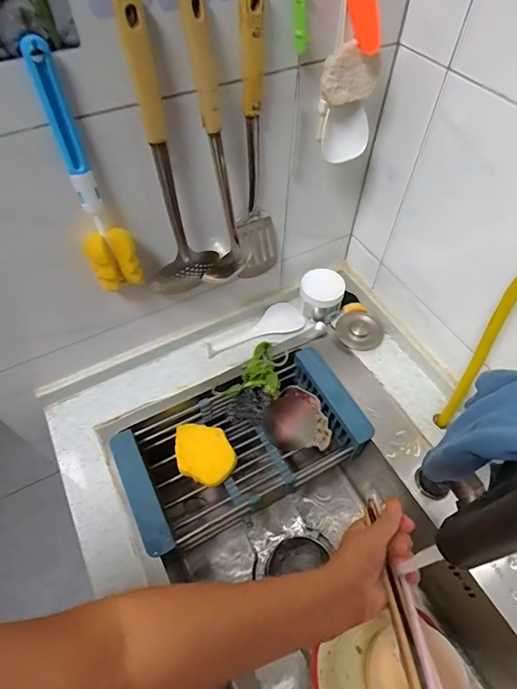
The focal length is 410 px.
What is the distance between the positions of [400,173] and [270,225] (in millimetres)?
204

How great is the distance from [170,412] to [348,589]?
1.317 ft

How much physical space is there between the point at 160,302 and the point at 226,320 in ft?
0.46

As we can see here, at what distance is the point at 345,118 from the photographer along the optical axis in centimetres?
51.5

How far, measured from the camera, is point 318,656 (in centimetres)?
59.6

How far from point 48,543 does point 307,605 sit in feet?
4.45

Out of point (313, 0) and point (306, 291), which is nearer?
point (313, 0)

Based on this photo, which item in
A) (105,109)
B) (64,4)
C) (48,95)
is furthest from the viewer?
(105,109)

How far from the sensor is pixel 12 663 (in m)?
0.24

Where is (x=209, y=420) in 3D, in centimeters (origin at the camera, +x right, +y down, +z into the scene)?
(-9.0, 13.9, 74.5)

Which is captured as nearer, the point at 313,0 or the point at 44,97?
the point at 44,97

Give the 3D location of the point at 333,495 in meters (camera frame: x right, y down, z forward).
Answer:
(0.141, 0.285, 0.765)

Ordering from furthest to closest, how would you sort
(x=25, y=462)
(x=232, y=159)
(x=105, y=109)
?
(x=25, y=462)
(x=232, y=159)
(x=105, y=109)

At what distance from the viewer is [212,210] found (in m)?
0.58

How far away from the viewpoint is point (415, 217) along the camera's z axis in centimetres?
61.6

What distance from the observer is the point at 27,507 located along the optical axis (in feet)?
4.47

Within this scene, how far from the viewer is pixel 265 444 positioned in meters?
0.72

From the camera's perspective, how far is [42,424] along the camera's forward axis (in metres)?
0.71

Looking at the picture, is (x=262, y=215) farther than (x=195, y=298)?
No

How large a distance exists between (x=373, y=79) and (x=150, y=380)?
538 millimetres

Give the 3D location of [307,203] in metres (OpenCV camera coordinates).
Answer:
(0.078, -0.224, 0.645)

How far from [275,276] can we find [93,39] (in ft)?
1.47

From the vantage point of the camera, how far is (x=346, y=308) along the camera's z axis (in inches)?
30.68
